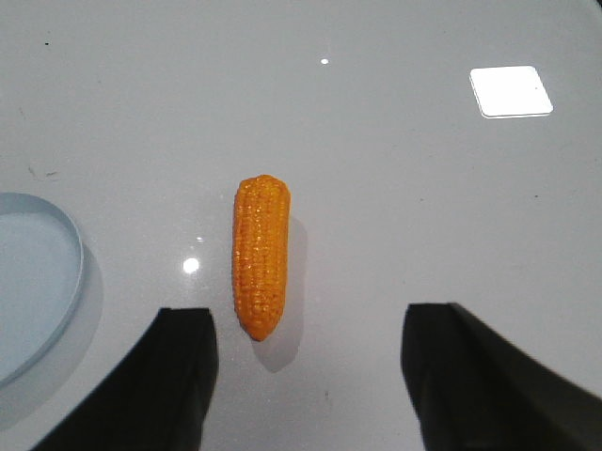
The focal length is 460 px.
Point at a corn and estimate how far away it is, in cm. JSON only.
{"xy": [261, 204], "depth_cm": 36.4}
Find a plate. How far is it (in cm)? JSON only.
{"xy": [40, 241], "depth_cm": 40.2}
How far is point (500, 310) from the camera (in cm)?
35.1
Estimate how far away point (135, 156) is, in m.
0.455
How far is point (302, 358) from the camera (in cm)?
33.8
